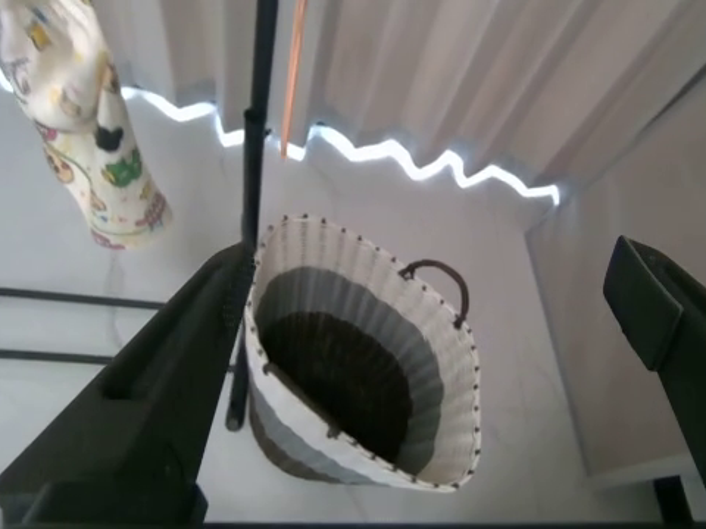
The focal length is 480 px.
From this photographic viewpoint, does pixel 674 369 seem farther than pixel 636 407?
No

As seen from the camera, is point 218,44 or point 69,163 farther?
point 218,44

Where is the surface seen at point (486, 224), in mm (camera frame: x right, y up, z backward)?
(442, 135, -1551)

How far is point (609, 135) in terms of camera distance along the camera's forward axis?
4.370ft

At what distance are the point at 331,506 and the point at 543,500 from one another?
0.54 meters

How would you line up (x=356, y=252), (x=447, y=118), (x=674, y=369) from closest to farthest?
1. (x=674, y=369)
2. (x=356, y=252)
3. (x=447, y=118)

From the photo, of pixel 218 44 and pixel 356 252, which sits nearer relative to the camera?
pixel 356 252

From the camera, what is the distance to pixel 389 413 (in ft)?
3.50

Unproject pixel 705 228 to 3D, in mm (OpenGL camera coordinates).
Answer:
(776, 80, -976)

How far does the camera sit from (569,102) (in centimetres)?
129.5

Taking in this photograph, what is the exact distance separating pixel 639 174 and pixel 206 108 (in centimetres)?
125.1

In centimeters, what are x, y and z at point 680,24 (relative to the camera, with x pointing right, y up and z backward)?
(76.2, 56.2, -103.2)

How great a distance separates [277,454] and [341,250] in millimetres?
436

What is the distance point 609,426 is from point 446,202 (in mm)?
818

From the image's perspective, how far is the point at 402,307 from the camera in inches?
37.42

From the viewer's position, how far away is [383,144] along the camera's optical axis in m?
1.58

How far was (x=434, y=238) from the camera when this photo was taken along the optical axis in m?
1.48

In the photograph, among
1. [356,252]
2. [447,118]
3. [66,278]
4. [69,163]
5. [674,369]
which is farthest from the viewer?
[447,118]

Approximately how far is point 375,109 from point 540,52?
1.612 feet

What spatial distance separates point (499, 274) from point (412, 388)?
0.60 metres

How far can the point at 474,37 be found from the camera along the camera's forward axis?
1.19m

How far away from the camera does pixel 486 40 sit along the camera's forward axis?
119.2 cm

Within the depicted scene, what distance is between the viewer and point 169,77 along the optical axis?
52.77 inches
